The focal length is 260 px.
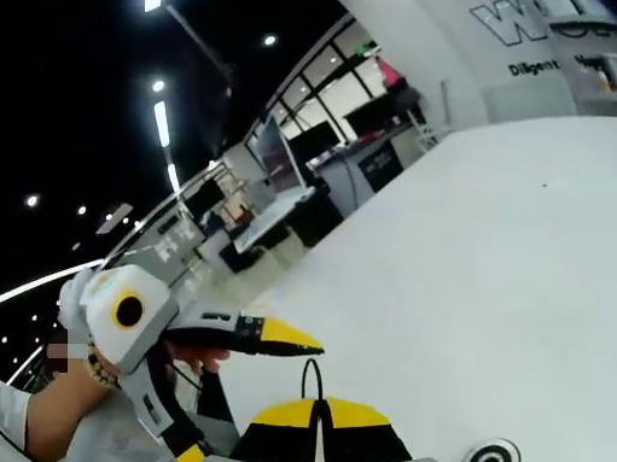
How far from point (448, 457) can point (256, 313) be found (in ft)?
1.497

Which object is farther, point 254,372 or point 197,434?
point 254,372

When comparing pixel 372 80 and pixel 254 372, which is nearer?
pixel 254 372

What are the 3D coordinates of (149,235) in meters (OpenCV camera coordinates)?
(-3.112, -0.021, 4.299)

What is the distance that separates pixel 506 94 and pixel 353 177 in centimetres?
141.7

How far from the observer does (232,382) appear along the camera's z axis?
33.9 cm

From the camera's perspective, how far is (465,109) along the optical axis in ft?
5.035

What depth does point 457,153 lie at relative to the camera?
2.201 ft

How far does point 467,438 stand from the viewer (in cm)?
11.2

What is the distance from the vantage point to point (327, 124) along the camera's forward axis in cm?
258.6

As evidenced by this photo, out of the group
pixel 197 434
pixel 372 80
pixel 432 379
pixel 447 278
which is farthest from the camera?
pixel 372 80

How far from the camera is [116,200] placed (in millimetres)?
3369

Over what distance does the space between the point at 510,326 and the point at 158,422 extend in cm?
30.4

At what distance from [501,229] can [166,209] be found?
517.3 centimetres

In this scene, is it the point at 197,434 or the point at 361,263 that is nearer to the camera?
the point at 197,434

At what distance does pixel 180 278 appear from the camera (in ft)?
14.456

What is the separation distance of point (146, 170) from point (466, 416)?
4.603 metres

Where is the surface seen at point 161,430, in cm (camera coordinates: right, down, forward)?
(-10.3, 12.7, 11.0)

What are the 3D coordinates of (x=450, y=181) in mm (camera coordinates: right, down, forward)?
(328, -127, 524)

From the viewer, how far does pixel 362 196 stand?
6.832ft

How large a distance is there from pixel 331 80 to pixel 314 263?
3.559 metres

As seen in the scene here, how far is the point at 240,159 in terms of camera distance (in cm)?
473.4

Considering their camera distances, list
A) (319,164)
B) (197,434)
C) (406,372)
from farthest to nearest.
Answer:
(319,164), (406,372), (197,434)
